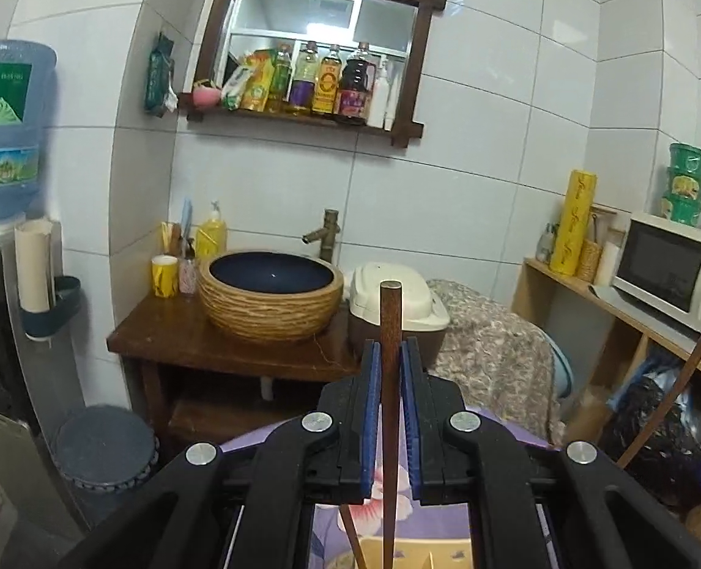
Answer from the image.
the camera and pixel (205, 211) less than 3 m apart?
yes
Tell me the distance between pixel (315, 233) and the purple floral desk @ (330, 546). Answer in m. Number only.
0.844
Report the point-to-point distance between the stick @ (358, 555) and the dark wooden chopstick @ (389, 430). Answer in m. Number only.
0.201
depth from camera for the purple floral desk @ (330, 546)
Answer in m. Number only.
0.403
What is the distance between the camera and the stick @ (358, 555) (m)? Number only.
0.247
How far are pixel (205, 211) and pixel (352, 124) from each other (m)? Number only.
0.547
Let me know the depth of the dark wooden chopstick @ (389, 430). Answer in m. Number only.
0.133
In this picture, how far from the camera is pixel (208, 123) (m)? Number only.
1.058
